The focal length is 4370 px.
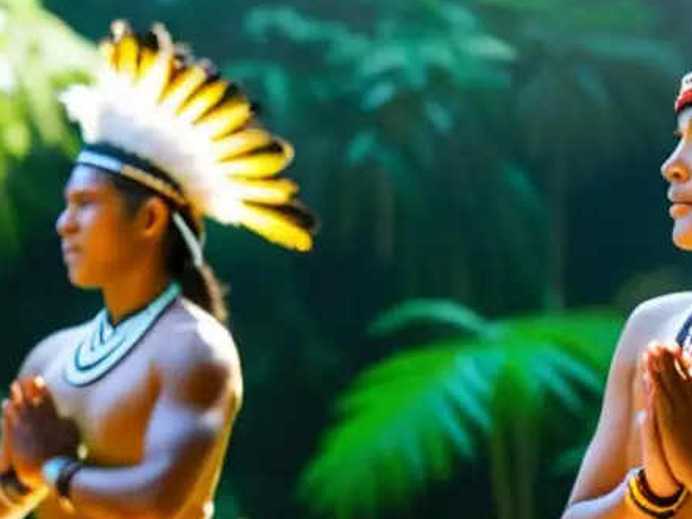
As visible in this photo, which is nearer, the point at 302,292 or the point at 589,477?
the point at 589,477

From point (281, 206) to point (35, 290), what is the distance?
17.9 metres

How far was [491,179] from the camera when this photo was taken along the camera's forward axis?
2600cm

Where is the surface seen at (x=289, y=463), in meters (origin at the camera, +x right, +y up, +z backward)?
(-0.34, -1.24, -26.59)

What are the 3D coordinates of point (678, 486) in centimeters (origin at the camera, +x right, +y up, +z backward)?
(42, -29, -554)

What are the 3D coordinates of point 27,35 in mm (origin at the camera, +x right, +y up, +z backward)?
(-1349, 950, -18541)

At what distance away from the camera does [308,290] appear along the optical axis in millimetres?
27117

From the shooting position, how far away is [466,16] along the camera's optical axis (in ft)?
81.7

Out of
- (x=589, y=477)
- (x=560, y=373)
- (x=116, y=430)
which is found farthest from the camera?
(x=560, y=373)

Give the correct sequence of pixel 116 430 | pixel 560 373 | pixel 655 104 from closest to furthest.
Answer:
pixel 116 430, pixel 560 373, pixel 655 104

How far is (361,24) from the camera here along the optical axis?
87.2 feet

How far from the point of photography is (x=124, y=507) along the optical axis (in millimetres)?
7639

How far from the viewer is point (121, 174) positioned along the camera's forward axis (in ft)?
27.4

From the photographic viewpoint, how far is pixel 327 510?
82.8 feet

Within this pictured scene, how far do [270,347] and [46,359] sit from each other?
17650 mm

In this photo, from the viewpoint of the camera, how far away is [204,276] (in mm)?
8514

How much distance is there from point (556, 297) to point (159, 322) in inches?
686

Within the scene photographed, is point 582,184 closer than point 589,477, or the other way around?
point 589,477

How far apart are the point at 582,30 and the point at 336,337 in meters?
2.88

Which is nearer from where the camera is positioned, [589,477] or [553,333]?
[589,477]

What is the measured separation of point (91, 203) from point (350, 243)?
18057 millimetres

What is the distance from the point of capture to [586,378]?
21164 mm

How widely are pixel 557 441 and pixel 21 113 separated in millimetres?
5765
